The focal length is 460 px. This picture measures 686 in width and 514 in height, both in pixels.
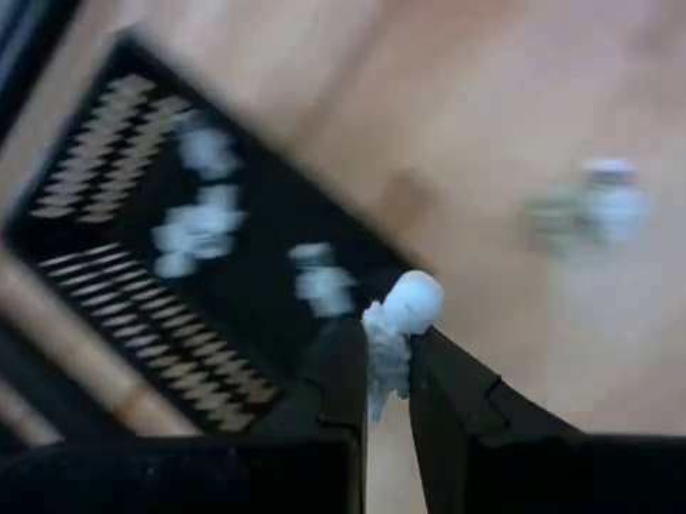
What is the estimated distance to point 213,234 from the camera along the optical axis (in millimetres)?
225

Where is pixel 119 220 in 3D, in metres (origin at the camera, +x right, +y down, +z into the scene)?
(-0.117, -0.019, 0.243)

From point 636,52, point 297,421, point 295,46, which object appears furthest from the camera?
point 295,46

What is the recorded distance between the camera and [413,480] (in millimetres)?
229

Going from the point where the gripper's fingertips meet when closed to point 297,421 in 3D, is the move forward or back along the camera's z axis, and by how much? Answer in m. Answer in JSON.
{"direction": "back", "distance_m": 0.048}

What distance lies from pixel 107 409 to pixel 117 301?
8.2cm

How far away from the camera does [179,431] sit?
25.2cm

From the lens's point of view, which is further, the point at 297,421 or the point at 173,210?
the point at 173,210

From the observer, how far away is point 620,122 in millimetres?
196

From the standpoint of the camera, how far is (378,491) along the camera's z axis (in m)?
0.233

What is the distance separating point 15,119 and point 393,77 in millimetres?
209

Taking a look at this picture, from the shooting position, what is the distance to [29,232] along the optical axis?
0.208m

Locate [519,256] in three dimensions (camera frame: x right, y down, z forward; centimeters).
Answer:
(8.0, 0.0, 20.9)

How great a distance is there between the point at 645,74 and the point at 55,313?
0.318 meters

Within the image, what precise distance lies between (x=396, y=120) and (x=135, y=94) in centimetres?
11.7

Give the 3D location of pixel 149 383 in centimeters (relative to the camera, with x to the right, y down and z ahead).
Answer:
(-8.3, 5.4, 19.8)

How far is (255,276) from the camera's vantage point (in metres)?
0.231

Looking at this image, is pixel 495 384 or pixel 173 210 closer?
pixel 495 384

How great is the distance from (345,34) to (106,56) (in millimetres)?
104

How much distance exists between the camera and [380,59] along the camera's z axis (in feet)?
0.703

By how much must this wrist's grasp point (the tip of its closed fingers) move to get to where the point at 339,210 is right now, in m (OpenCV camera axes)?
(-0.012, -0.041, 0.101)

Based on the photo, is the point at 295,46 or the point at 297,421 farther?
the point at 295,46

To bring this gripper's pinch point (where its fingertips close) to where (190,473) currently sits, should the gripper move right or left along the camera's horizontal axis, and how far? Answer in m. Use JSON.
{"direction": "left", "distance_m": 0.022}

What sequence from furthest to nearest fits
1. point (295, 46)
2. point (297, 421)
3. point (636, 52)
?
point (295, 46) → point (636, 52) → point (297, 421)

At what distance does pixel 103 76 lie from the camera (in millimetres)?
187

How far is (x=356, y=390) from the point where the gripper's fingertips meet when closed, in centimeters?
3.9
